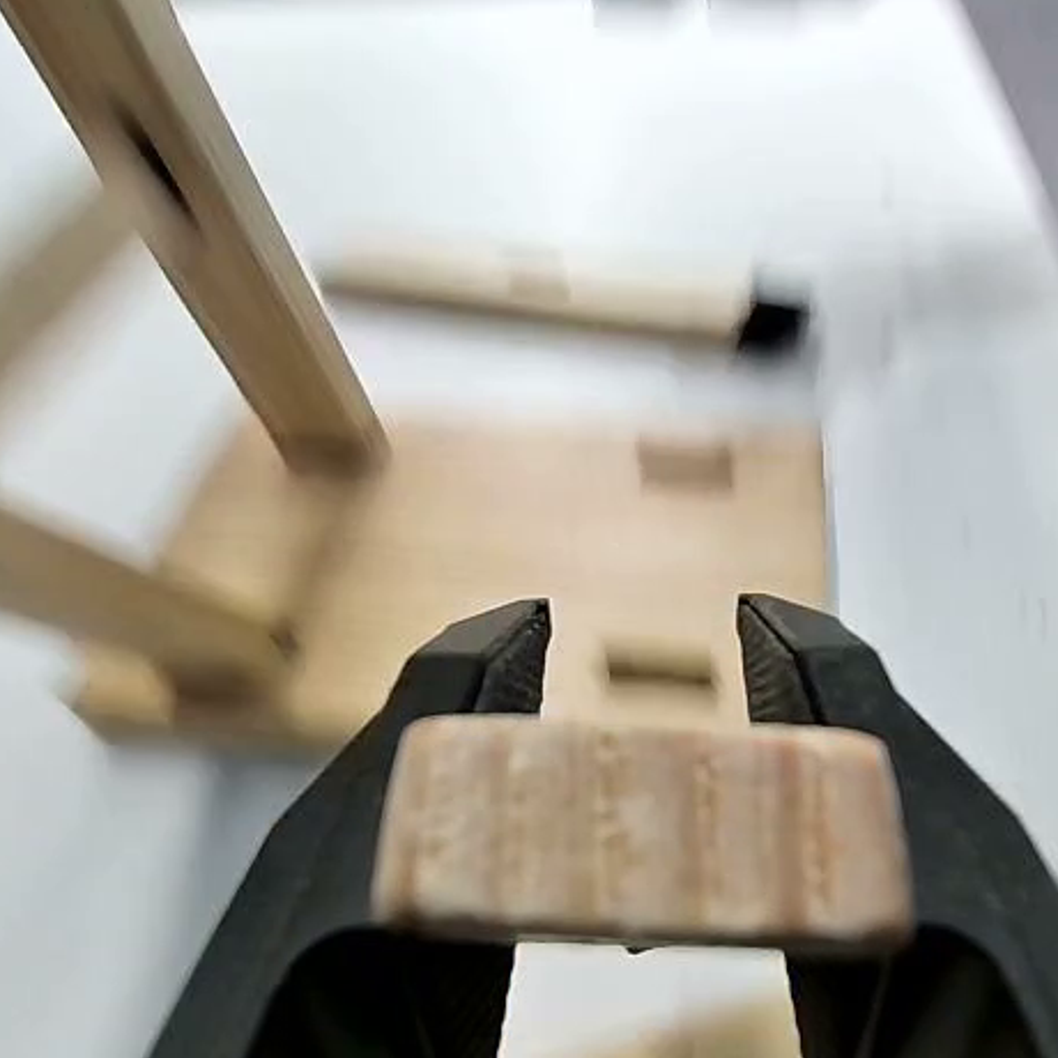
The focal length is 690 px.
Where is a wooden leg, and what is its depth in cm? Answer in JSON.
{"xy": [102, 35], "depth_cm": 17.3}
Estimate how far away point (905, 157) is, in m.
0.40
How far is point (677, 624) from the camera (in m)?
0.22
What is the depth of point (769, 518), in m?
0.24
